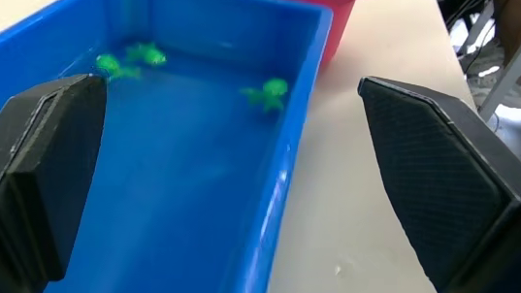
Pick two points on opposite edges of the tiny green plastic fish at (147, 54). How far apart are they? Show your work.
True size ≈ 3.2 cm
Edge pixels: (127, 54), (163, 54)
Apparent size = 163 - 127 = 36 px
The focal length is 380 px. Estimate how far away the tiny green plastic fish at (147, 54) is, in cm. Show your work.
Depth = focal length × true size / apparent size = 380 × 3.2 / 36 = 33.8 cm
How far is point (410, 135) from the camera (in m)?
0.077
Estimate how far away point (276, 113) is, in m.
0.280
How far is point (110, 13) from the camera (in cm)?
31.9
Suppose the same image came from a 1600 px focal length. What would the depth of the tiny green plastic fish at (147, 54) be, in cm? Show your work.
Depth = focal length × true size / apparent size = 1600 × 3.2 / 36 = 142.2 cm
